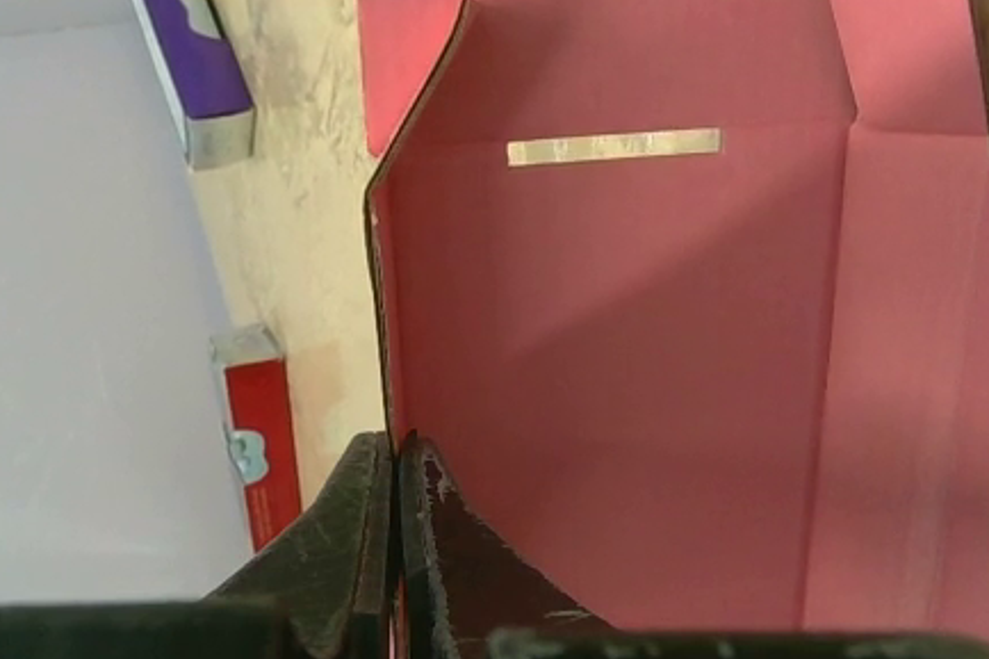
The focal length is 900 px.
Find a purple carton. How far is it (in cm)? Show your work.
Position in the image: (199, 71)
Opposite edges: (146, 37), (215, 13)
Size in the image = sqrt((215 - 146)^2 + (37 - 13)^2) = 73 px
True size: about 4.3 cm
Depth = focal length * true size / size in the image = 900 * 4.3 / 73 = 53.0 cm
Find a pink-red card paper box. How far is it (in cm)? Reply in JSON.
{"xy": [782, 379], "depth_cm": 14.8}
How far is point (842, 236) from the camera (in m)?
0.139
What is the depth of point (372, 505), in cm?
10.9
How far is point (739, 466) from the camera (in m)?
0.154
